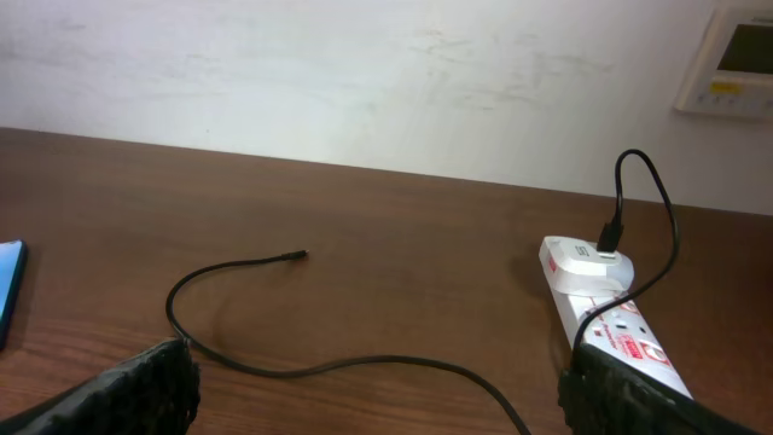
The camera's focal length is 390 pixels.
1. Along the direction of approach, how far does the white adapter at <588, 276> lie ahead of the tips?
21.3 cm.
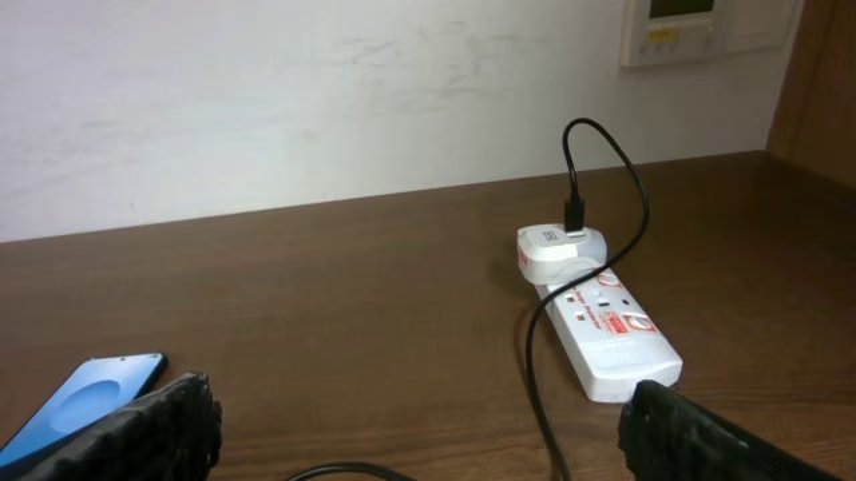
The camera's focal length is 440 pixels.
2. Along the direction of approach, how far does the phone lie ahead of the tips?
18.8 cm.
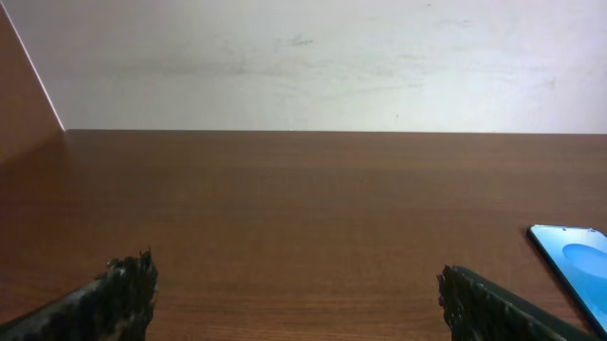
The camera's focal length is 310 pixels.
3. Along the direction of approach, how far does the phone lie ahead of the tips?
18.6 cm.
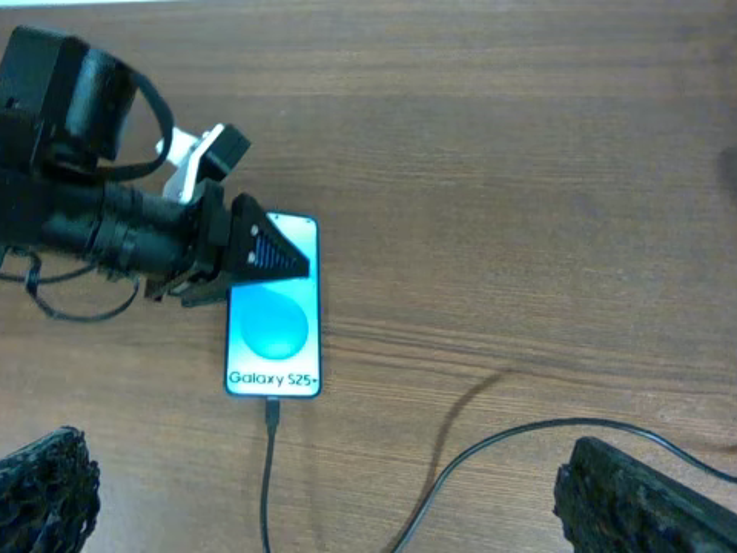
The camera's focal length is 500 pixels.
4. Along the direction of approach, how far does the phone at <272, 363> lie ahead of the tips?
24.4 cm.
